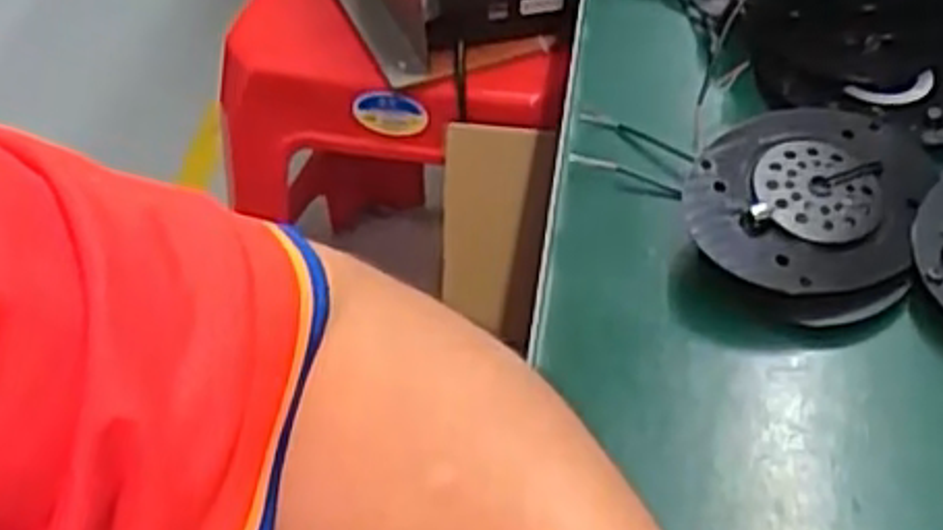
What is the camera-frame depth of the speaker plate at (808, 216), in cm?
37.0
